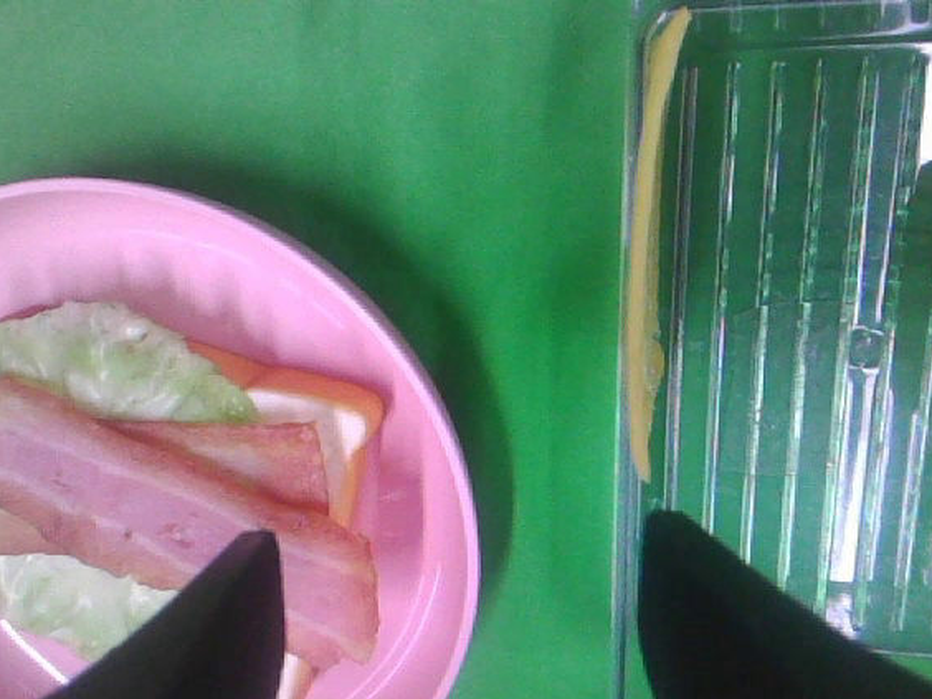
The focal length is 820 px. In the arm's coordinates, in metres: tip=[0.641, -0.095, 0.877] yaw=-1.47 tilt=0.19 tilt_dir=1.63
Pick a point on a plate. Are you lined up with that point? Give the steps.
Plate: pixel (202, 268)
Where the gripper would land: (522, 317)
Error right in the picture ≈ -0.096 m
Error up in the picture ≈ 0.011 m
Picture right, in the arm's axes = (cos(yaw), sin(yaw)) = (cos(-1.47), sin(-1.47)) = (0.101, -0.995)
Picture up, in the arm's axes = (-sin(yaw), cos(yaw)) = (0.995, 0.101)
Move = error right * picture right + error up * picture up = -0.096 * (0.101, -0.995) + 0.011 * (0.995, 0.101) = (0.001, 0.097) m
New position = tip + move = (0.641, -0.095) + (0.001, 0.097) = (0.642, 0.002) m
Distance to move = sqrt(0.001^2 + 0.097^2) = 0.097 m
Lined up (within 0.02 m)? 0.097 >= 0.02, so no
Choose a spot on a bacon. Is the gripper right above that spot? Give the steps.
Bacon: pixel (142, 511)
Where the gripper would land: (522, 317)
Error right in the picture ≈ -0.107 m
Error up in the picture ≈ -0.056 m
Picture right, in the arm's axes = (cos(yaw), sin(yaw)) = (cos(-1.47), sin(-1.47)) = (0.101, -0.995)
Picture up, in the arm's axes = (-sin(yaw), cos(yaw)) = (0.995, 0.101)
Move = error right * picture right + error up * picture up = -0.107 * (0.101, -0.995) + (-0.056) * (0.995, 0.101) = (-0.067, 0.101) m
New position = tip + move = (0.641, -0.095) + (-0.067, 0.101) = (0.574, 0.006) m
Distance to move = sqrt((-0.067)^2 + 0.101^2) = 0.121 m
Lined up (within 0.02 m)? 0.121 >= 0.02, so no
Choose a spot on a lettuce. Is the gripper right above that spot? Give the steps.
Lettuce: pixel (99, 354)
Where the gripper would land: (522, 317)
Error right in the picture ≈ -0.123 m
Error up in the picture ≈ -0.013 m
Picture right, in the arm's axes = (cos(yaw), sin(yaw)) = (cos(-1.47), sin(-1.47)) = (0.101, -0.995)
Picture up, in the arm's axes = (-sin(yaw), cos(yaw)) = (0.995, 0.101)
Move = error right * picture right + error up * picture up = -0.123 * (0.101, -0.995) + (-0.013) * (0.995, 0.101) = (-0.025, 0.121) m
New position = tip + move = (0.641, -0.095) + (-0.025, 0.121) = (0.616, 0.026) m
Distance to move = sqrt((-0.025)^2 + 0.121^2) = 0.124 m
Lined up (within 0.02 m)? 0.124 >= 0.02, so no
